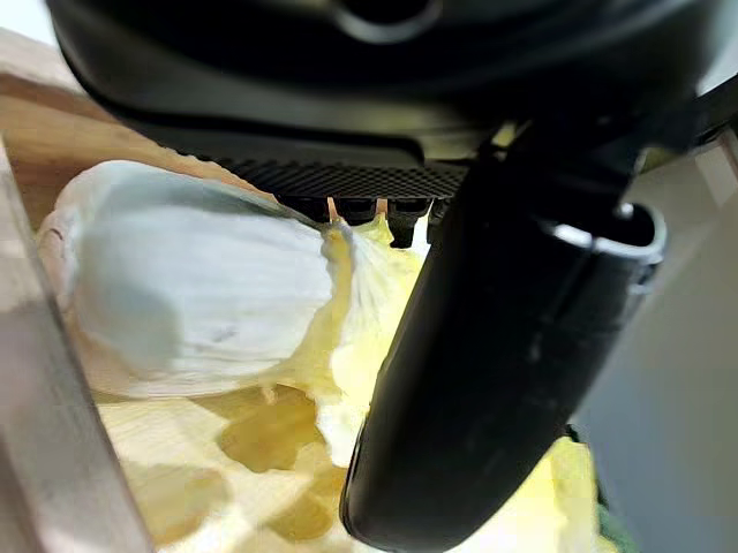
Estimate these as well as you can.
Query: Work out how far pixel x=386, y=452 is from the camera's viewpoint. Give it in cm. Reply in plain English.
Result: Pixel x=386, y=452 has a depth from the camera of 6.4 centimetres.
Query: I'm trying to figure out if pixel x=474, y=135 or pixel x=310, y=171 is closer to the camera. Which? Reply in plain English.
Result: Of pixel x=474, y=135 and pixel x=310, y=171, nearest the camera position is pixel x=474, y=135.
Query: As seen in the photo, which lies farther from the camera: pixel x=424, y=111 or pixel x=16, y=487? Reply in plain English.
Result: For pixel x=424, y=111 versus pixel x=16, y=487, the deeper object is pixel x=16, y=487.
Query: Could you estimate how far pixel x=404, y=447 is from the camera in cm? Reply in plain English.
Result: Looking through the camera, pixel x=404, y=447 is about 6.2 centimetres away.
